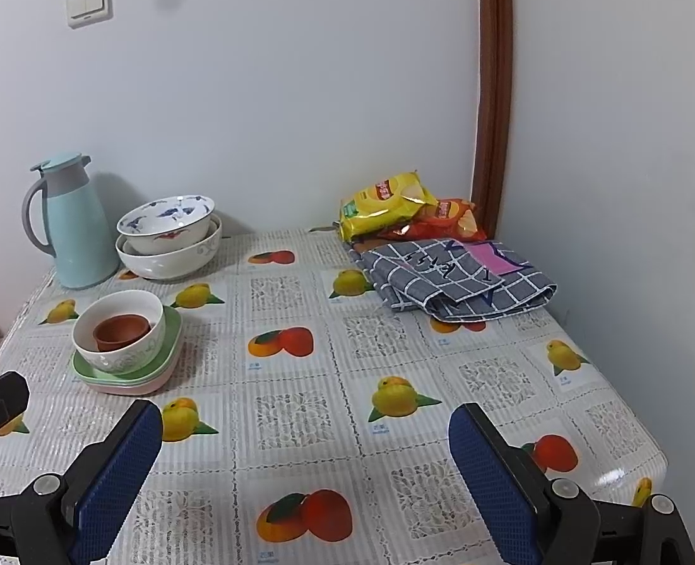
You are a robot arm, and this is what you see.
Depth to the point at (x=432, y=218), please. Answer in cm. ~70.2cm.
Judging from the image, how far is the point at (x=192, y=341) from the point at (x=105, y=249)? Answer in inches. ~11.8in.
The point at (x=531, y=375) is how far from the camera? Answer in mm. ~436mm.
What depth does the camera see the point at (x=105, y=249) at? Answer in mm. ~607mm.
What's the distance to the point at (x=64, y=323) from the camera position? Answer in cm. ~49.6cm.
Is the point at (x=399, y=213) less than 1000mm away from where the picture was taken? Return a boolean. True
